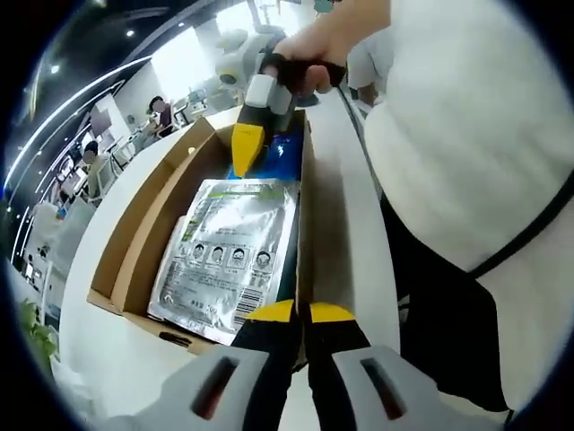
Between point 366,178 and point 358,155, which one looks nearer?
point 366,178

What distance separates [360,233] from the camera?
21.1 cm

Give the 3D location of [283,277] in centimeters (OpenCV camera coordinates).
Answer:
(-1.0, 4.3, 13.4)

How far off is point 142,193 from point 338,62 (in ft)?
1.264

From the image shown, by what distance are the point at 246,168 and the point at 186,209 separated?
100mm

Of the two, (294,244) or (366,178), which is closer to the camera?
(294,244)

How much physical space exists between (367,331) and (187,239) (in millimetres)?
193

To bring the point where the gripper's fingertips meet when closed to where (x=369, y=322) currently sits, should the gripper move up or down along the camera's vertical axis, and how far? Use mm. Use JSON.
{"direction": "down", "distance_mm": 47}

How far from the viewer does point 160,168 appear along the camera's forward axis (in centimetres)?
30.9

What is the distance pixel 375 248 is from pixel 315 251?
0.221ft

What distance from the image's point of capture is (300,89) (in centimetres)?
18.5

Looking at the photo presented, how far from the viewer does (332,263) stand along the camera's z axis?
0.196 metres

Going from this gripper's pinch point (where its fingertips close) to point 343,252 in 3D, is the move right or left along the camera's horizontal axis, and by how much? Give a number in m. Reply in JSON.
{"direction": "right", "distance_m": 0.054}

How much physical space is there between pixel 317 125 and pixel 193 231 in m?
0.352

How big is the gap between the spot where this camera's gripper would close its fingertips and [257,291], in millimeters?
26

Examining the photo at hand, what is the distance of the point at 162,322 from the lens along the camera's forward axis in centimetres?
11.7

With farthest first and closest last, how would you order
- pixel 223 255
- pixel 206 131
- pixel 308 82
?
pixel 206 131, pixel 308 82, pixel 223 255

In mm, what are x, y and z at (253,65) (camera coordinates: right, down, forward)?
(-48, -169, 154)

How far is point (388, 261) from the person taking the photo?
7.17 inches

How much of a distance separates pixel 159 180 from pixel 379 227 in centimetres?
39.8

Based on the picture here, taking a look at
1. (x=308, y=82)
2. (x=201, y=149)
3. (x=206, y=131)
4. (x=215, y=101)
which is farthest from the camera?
(x=215, y=101)

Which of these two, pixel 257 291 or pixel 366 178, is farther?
pixel 366 178

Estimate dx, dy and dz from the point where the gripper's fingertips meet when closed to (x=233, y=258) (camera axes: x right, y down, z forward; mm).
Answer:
(-49, -19, 22)

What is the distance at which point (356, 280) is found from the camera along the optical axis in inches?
7.05

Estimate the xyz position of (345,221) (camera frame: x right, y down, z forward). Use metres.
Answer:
(0.059, 0.003, 0.225)

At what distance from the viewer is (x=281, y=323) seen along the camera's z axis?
0.081 m

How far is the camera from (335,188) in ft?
0.861
